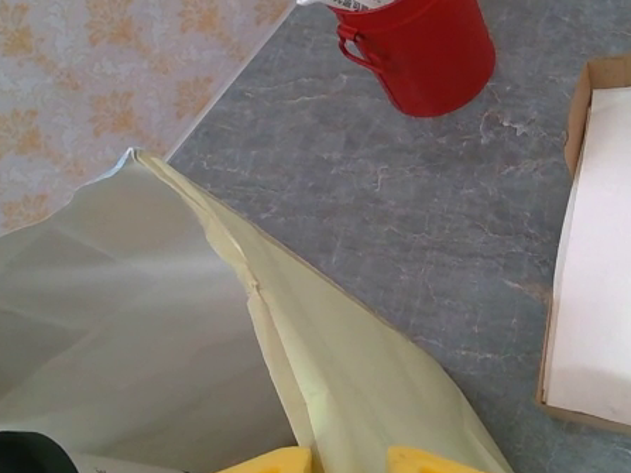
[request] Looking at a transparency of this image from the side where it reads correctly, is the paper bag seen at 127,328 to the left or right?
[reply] left
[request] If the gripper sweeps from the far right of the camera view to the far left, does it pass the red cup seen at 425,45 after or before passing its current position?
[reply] before
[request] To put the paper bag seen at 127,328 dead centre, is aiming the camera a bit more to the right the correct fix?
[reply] no
